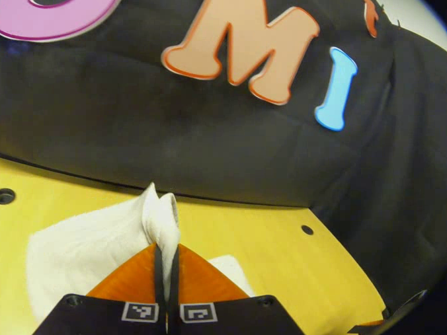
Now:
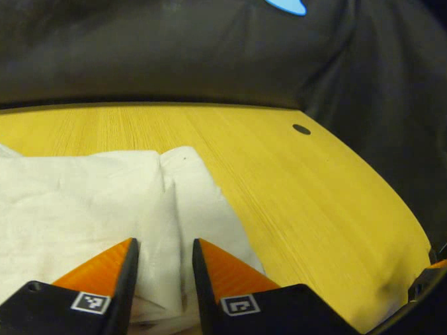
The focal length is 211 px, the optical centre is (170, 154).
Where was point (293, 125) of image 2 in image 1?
[302, 226]
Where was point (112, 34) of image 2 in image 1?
[191, 142]
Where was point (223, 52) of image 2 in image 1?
[268, 167]
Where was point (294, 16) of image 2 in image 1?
[332, 132]
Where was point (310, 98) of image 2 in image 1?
[320, 199]
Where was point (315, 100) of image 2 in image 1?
[323, 200]
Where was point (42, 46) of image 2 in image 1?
[124, 135]
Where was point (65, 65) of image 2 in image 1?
[140, 157]
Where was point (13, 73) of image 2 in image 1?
[84, 149]
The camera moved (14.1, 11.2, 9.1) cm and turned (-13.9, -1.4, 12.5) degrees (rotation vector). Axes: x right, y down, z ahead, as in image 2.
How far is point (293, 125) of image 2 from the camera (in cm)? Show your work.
Same point in image 1: (302, 226)
Lens distortion: too large to triangulate
Depth ≈ 48.6 cm
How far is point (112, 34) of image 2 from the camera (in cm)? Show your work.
Same point in image 1: (191, 142)
Lens distortion: too large to triangulate
Depth ≈ 31.9 cm
